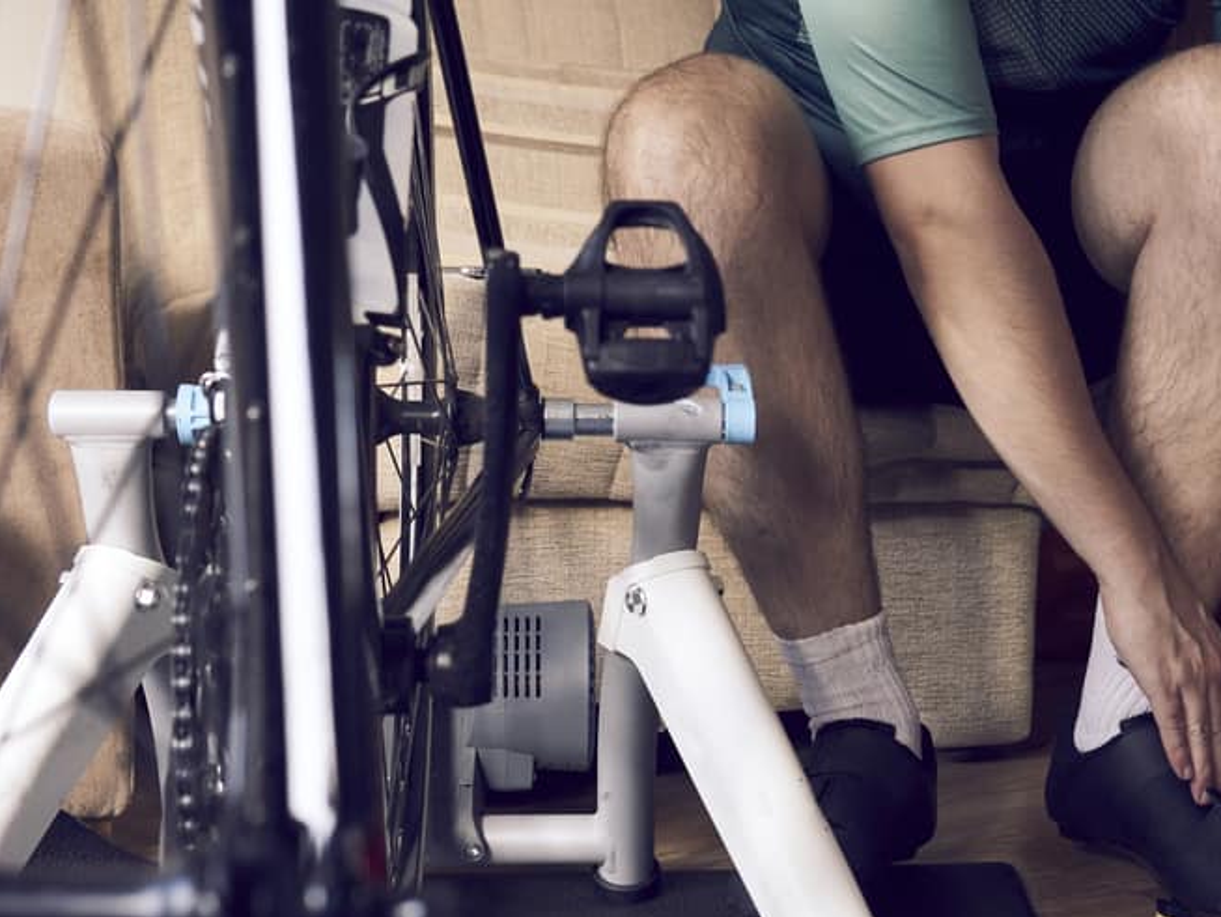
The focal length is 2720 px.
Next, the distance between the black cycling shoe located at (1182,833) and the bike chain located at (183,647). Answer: 81.2 centimetres
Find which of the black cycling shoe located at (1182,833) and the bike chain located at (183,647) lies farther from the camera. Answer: the black cycling shoe
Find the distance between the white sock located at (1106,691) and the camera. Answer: 184.0 centimetres
